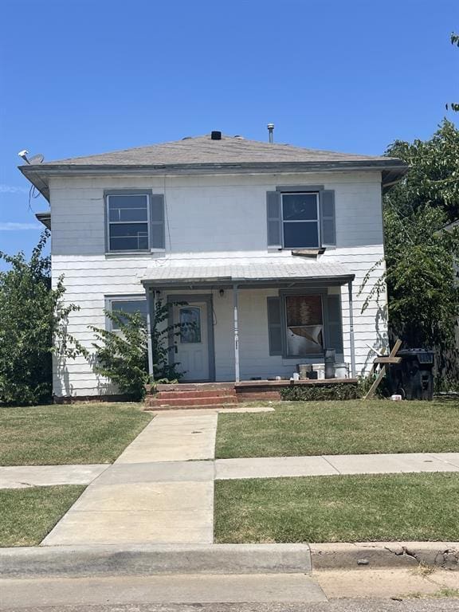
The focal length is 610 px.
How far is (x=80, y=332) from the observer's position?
15617mm

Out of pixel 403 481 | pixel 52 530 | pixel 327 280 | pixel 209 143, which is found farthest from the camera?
pixel 209 143

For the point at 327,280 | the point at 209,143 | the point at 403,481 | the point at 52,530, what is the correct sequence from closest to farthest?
the point at 52,530 < the point at 403,481 < the point at 327,280 < the point at 209,143

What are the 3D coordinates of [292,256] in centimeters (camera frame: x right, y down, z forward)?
(166, -129, 1603)

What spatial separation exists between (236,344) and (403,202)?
62.7 ft

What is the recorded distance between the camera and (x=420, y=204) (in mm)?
30141

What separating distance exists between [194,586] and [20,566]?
1409 mm

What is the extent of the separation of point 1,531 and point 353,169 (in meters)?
12.9

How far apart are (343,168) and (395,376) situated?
5454mm

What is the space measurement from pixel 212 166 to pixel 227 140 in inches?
161

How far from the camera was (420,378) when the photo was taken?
1406 cm

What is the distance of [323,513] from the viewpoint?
556 centimetres

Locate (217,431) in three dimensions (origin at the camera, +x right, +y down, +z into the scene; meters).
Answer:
(-0.20, 2.13, 10.37)

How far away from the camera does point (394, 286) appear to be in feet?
52.0

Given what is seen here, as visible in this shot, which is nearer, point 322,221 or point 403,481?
point 403,481

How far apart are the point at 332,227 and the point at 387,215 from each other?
4.75m

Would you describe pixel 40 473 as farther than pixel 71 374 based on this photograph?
No

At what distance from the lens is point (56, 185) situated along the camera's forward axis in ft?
51.1

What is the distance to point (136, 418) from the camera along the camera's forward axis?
479 inches

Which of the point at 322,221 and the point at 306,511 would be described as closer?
the point at 306,511

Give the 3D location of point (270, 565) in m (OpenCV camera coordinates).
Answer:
(0.32, 2.01, 4.74)

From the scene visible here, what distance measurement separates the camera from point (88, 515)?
19.1ft

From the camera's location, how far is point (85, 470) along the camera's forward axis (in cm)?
778
